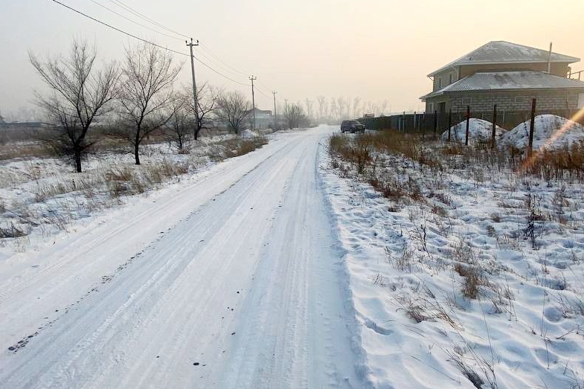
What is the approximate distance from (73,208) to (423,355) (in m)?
8.31

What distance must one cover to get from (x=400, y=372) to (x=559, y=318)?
186cm

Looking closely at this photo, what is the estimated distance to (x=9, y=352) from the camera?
3.04 metres

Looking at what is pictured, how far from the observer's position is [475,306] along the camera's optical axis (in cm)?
339

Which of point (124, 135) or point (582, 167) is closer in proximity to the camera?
point (582, 167)

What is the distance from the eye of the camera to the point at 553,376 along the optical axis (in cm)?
235

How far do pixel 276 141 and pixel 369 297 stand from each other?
30883 millimetres

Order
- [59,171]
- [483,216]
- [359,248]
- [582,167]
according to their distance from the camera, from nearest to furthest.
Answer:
[359,248], [483,216], [582,167], [59,171]

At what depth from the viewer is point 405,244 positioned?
16.4 ft

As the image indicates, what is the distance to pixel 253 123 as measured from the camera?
213 ft

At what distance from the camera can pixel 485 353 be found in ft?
8.67

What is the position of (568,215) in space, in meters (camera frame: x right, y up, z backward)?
(5.02, -0.38, -5.73)

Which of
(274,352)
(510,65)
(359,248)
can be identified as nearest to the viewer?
(274,352)

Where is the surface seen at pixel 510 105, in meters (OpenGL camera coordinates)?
(19.88, 8.03, -28.77)

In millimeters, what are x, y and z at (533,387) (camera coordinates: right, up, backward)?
(1715, -1374, -2257)

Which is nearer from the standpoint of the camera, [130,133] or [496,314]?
[496,314]

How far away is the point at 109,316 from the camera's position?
3.50 metres

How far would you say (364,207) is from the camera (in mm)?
7181

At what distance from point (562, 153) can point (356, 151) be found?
27.1 ft

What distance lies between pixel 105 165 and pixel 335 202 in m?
16.4

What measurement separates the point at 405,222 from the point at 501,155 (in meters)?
8.62

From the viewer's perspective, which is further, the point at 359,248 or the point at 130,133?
the point at 130,133

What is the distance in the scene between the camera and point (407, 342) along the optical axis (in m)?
2.80
